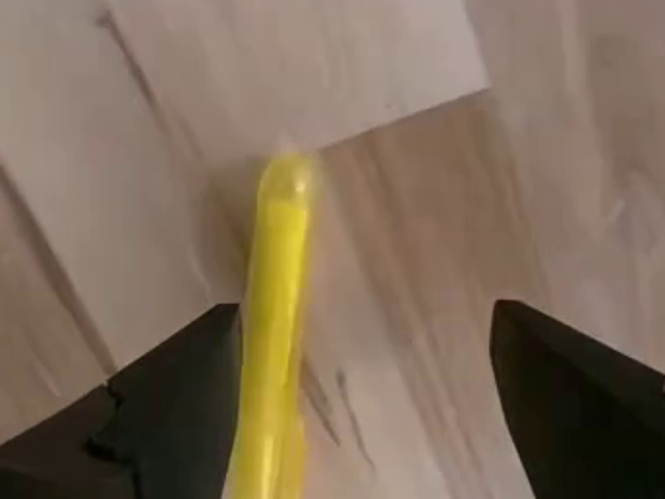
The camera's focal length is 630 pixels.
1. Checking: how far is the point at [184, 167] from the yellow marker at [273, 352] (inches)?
1.6 inches
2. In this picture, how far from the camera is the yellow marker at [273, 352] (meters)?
0.128 meters
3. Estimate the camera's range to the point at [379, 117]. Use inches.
4.8 inches
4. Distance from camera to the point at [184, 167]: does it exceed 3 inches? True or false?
true
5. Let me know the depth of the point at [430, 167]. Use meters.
0.125 meters
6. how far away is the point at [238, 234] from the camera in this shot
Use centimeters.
13.2 centimeters
